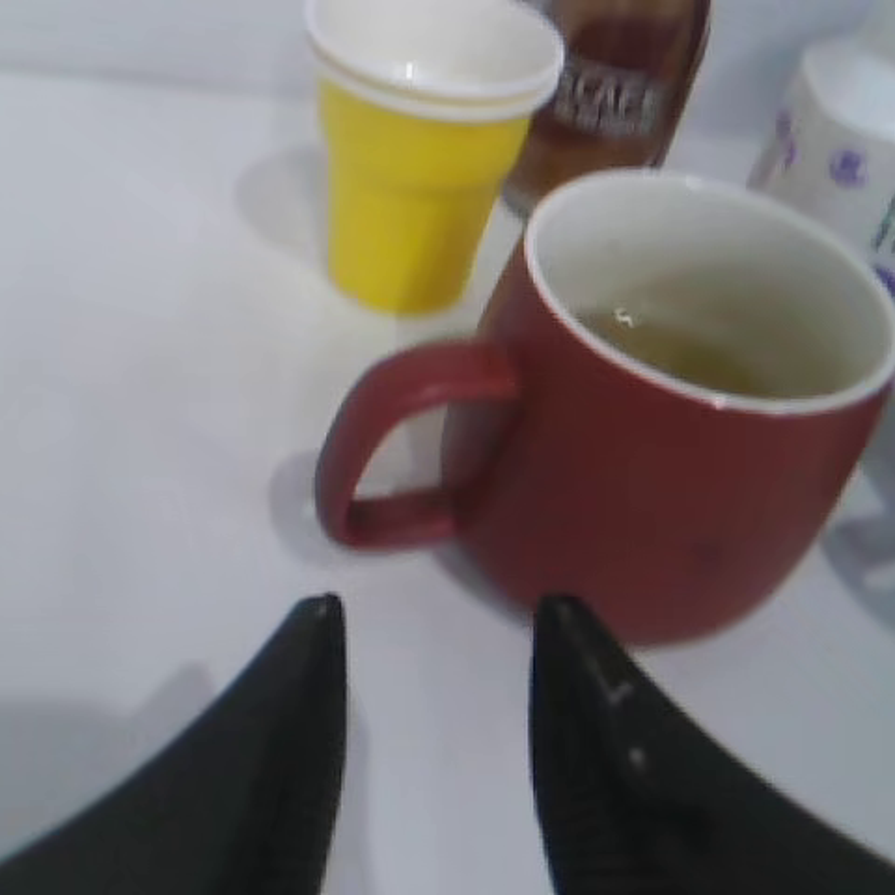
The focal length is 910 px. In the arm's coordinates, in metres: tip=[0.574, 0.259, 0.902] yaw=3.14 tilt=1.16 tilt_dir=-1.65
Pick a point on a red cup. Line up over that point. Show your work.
Red cup: pixel (606, 480)
Going straight down, the gripper lands at: (363, 887)
Gap right in the picture: about 0.035 m
Gap up in the picture: about 0.053 m
Picture right, in the arm's axes = (cos(yaw), sin(yaw)) = (cos(3.14), sin(3.14)) = (-1.000, 0.002)
Picture up, in the arm's axes = (-sin(yaw), cos(yaw)) = (-0.002, -1.000)
Move = gap right * picture right + gap up * picture up = 0.035 * (-1.000, 0.002) + 0.053 * (-0.002, -1.000) = (-0.035, -0.053) m
Target = tip + move = (0.574, 0.259) + (-0.035, -0.053) = (0.539, 0.206) m
Distance to move = sqrt((-0.035)^2 + (-0.053)^2) = 0.064 m
Lined up before the move (within 0.02 m)? 0.064 >= 0.02, so no
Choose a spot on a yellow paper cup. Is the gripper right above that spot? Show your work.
Yellow paper cup: pixel (431, 88)
Going straight down, the gripper lands at: (363, 887)
Gap right in the picture: about -0.001 m
Gap up in the picture: about 0.159 m
Picture right, in the arm's axes = (cos(yaw), sin(yaw)) = (cos(3.14), sin(3.14)) = (-1.000, 0.002)
Picture up, in the arm's axes = (-sin(yaw), cos(yaw)) = (-0.002, -1.000)
Move = gap right * picture right + gap up * picture up = -0.001 * (-1.000, 0.002) + 0.159 * (-0.002, -1.000) = (0.001, -0.159) m
Target = tip + move = (0.574, 0.259) + (0.001, -0.159) = (0.575, 0.100) m
Distance to move = sqrt(0.001^2 + (-0.159)^2) = 0.159 m
Lined up (within 0.02 m)? 0.159 >= 0.02, so no
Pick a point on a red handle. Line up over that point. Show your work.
Red handle: pixel (427, 377)
Going straight down, the gripper lands at: (363, 887)
Gap right in the picture: about 0.001 m
Gap up in the picture: about 0.073 m
Picture right, in the arm's axes = (cos(yaw), sin(yaw)) = (cos(3.14), sin(3.14)) = (-1.000, 0.002)
Picture up, in the arm's axes = (-sin(yaw), cos(yaw)) = (-0.002, -1.000)
Move = gap right * picture right + gap up * picture up = 0.001 * (-1.000, 0.002) + 0.073 * (-0.002, -1.000) = (-0.001, -0.073) m
Target = tip + move = (0.574, 0.259) + (-0.001, -0.073) = (0.573, 0.186) m
Distance to move = sqrt((-0.001)^2 + (-0.073)^2) = 0.073 m
Lined up before the move (within 0.02 m)? 0.073 >= 0.02, so no
